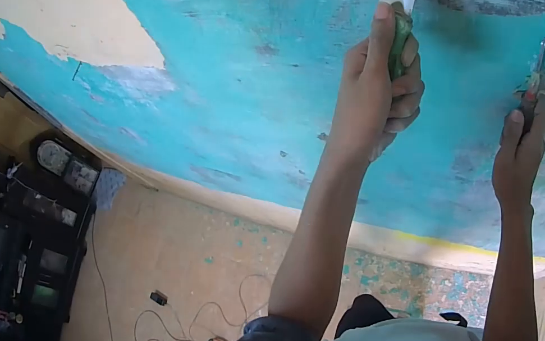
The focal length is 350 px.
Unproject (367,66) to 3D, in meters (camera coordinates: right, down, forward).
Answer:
(0.075, -0.083, 0.262)

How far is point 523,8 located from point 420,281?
76.14 inches

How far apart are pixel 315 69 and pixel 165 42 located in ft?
0.903

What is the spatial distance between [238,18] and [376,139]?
256mm

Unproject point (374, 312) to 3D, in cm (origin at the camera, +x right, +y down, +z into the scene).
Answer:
(27.2, 41.4, 90.7)

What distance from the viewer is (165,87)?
74.2cm

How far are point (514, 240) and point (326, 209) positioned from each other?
0.271 metres

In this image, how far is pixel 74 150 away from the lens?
2748 millimetres

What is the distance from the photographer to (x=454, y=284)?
5.839 ft

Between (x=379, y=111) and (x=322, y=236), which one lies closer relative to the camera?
(x=379, y=111)

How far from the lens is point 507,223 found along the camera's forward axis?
0.377 m

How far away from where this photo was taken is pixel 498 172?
0.367 metres

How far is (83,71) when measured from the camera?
0.853 meters

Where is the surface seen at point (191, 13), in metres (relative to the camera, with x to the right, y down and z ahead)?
(-0.123, -0.214, 0.442)

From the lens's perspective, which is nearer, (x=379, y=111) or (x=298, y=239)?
(x=379, y=111)

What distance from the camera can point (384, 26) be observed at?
252 millimetres

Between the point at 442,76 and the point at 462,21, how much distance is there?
0.104 m

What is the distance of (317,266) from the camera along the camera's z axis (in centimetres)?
35.4

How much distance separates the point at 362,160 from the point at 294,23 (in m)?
0.198

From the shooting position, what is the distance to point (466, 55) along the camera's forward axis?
0.329m
